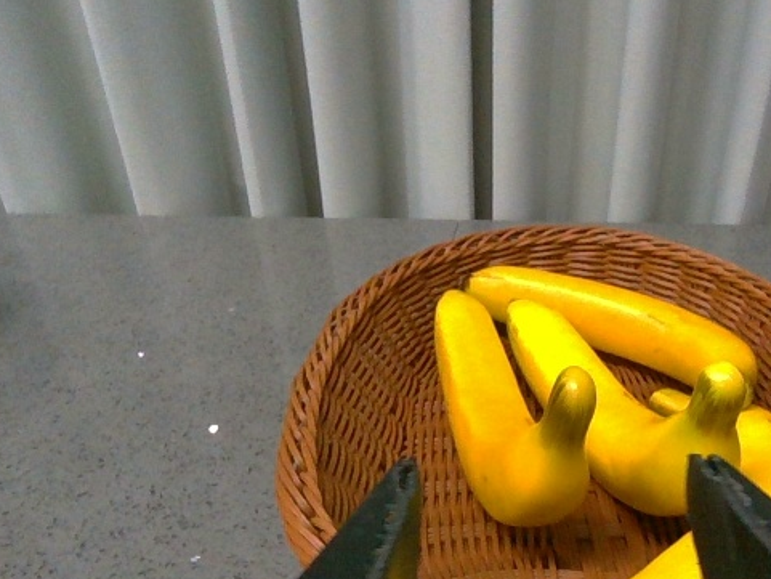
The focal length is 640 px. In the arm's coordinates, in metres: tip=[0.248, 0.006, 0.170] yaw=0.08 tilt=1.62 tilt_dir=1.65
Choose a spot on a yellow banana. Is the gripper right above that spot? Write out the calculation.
Yellow banana: pixel (630, 324)
Spot straight below the gripper: below the picture
Gap right in the picture ≈ 0.077 m
Gap up in the picture ≈ 0.251 m
Picture right, in the arm's axes = (cos(yaw), sin(yaw)) = (cos(0.08), sin(0.08)) = (0.997, 0.080)
Picture up, in the arm's axes = (-sin(yaw), cos(yaw)) = (-0.080, 0.997)
Move = gap right * picture right + gap up * picture up = 0.077 * (0.997, 0.080) + 0.251 * (-0.080, 0.997) = (0.057, 0.256) m
New position = tip + move = (0.248, 0.006) + (0.057, 0.256) = (0.305, 0.262) m
Length of the move = sqrt(0.057^2 + 0.256^2) = 0.262 m
Lined up (within 0.02 m)? 0.262 >= 0.02, so no
